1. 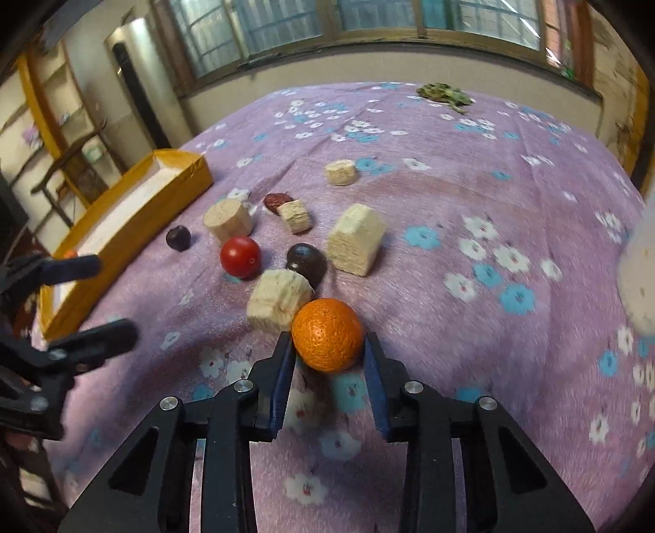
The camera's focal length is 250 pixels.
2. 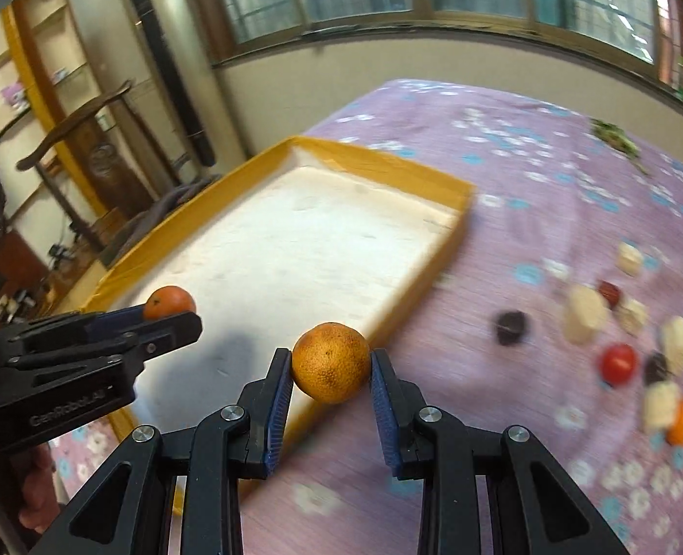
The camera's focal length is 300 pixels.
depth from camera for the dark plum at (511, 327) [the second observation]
It's about 0.164 m away.
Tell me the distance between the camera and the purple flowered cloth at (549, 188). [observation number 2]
Approximately 0.267 m.
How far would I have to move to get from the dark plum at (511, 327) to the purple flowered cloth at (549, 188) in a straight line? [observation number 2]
Just about 0.210 m.
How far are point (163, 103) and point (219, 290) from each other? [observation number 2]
Approximately 1.848 m.
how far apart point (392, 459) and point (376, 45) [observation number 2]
1.445 m
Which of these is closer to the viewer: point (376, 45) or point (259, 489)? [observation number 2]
That would be point (259, 489).
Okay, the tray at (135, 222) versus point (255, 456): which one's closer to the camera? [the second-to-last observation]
That's point (255, 456).
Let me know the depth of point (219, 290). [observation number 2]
I'd estimate 0.246 m.
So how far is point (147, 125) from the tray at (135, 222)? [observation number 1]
It's about 1.832 m.
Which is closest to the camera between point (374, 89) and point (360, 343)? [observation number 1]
Closer: point (360, 343)
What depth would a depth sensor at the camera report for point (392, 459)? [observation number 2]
Around 0.067 m.
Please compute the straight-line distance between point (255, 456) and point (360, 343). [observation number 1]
0.081 m
